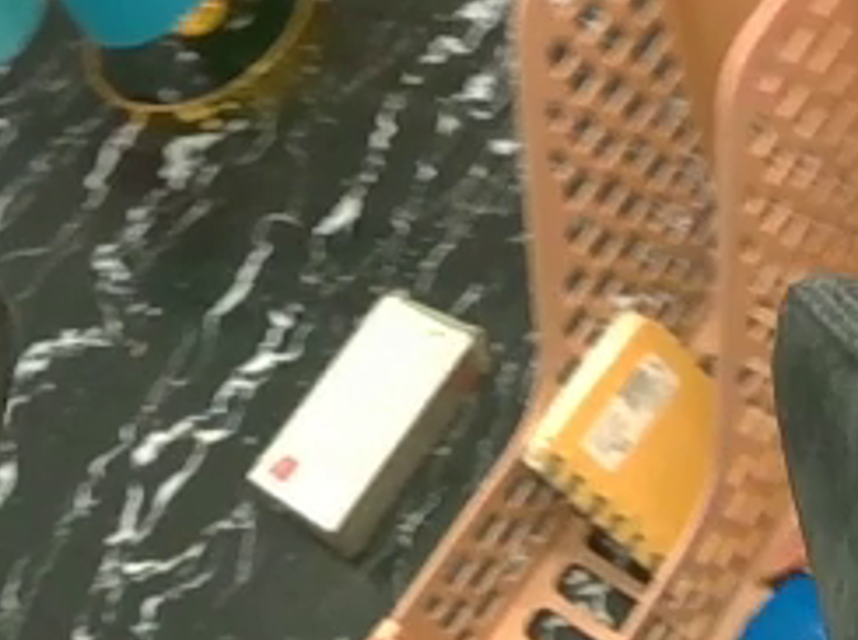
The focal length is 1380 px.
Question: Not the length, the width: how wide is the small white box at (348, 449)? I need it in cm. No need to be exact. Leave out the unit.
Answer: 6

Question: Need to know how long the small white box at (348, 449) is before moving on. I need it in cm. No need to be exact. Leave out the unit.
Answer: 11

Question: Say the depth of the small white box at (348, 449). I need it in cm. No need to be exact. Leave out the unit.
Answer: 64

